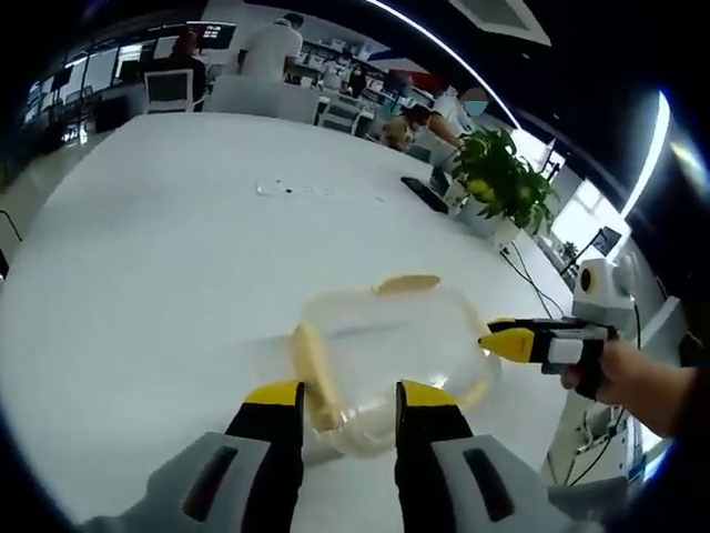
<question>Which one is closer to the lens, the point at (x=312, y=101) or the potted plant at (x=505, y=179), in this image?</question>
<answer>The potted plant at (x=505, y=179) is closest.</answer>
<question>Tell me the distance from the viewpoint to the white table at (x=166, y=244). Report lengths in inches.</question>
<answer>It's 7.8 inches away.</answer>
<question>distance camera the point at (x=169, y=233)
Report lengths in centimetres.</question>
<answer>Depth: 20.8 centimetres.</answer>
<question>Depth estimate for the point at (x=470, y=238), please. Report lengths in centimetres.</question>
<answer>Maybe 59.2 centimetres.</answer>
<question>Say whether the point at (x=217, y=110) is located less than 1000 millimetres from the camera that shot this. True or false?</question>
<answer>true</answer>
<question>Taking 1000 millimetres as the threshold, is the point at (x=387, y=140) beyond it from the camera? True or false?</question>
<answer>true</answer>
